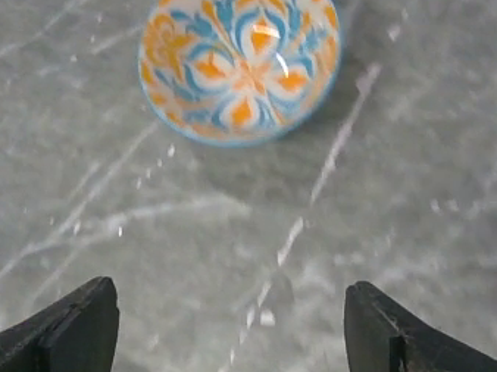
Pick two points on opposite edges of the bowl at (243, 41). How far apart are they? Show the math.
Actual size ≈ 12.0 cm
Edges: (138, 50), (340, 50)
Size in pixels = 340 − 138 = 202 px
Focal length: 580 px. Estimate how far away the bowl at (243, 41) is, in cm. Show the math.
Distance = focal length × actual size / size in pixels = 580 × 12.0 / 202 = 34.5 cm
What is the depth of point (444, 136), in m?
0.354
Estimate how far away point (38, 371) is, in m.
0.097
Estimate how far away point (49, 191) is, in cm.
40.3
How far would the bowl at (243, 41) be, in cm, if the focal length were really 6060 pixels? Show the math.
Distance = focal length × actual size / size in pixels = 6060 × 12.0 / 202 = 360.0 cm
